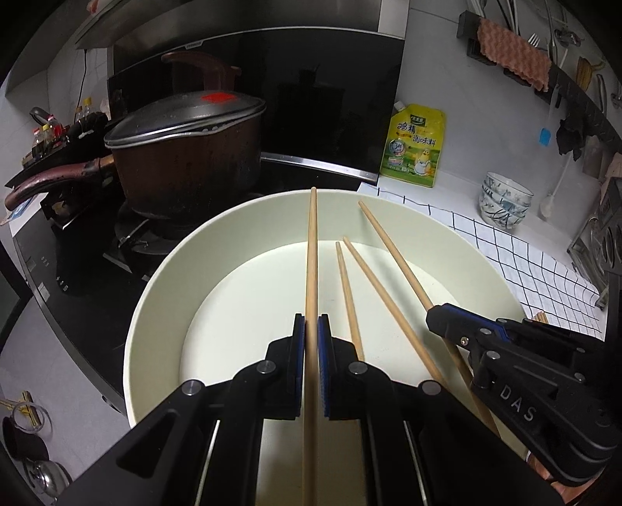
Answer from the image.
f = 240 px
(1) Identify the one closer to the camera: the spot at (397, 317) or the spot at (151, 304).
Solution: the spot at (151, 304)
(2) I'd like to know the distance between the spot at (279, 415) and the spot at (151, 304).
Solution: roughly 0.111 metres
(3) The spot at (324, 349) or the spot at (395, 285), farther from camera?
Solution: the spot at (395, 285)
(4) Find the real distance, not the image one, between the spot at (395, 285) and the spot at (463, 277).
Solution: roughly 0.072 metres
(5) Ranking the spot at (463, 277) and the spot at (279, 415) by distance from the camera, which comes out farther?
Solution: the spot at (463, 277)
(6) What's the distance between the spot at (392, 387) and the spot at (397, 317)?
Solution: roughly 0.135 metres
